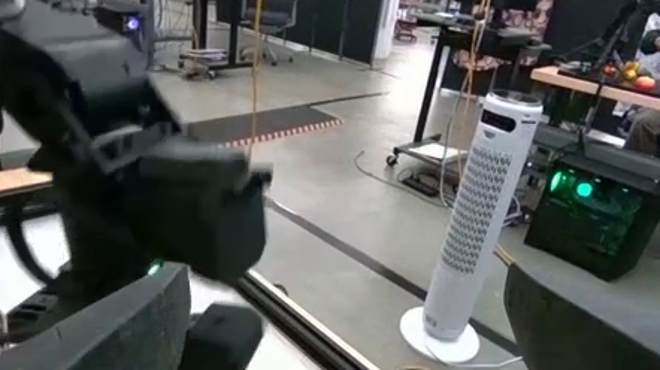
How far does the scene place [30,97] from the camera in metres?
0.266

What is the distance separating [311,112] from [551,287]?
4.213m

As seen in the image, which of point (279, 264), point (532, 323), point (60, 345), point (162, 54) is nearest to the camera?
point (60, 345)

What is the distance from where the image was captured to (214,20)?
5445 millimetres

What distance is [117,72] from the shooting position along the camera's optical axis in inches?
11.03

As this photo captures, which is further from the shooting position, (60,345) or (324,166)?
(324,166)

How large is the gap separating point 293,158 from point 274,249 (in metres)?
1.122

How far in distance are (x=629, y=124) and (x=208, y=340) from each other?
115.88 inches

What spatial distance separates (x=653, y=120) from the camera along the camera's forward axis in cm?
257.8

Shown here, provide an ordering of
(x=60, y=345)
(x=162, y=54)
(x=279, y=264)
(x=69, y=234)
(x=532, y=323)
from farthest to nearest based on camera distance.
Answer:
(x=162, y=54) → (x=279, y=264) → (x=69, y=234) → (x=532, y=323) → (x=60, y=345)

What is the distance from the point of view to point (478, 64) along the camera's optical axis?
10.228 feet

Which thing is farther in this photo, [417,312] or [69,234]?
[417,312]

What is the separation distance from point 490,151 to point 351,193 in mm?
1447

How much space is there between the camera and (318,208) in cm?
267.7

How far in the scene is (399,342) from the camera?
1801mm

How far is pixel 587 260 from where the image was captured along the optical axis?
2.487 metres

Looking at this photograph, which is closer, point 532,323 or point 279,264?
point 532,323

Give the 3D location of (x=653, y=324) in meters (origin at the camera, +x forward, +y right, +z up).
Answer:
(0.077, 0.050, -0.022)

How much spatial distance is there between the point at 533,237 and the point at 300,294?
141.5 cm

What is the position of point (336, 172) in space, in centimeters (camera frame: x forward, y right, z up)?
(314.1, 3.8, 7.8)

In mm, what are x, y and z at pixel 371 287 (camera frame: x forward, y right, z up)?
(2084, 173, -440)

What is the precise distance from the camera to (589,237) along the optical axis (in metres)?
2.471

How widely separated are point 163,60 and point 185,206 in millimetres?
5227
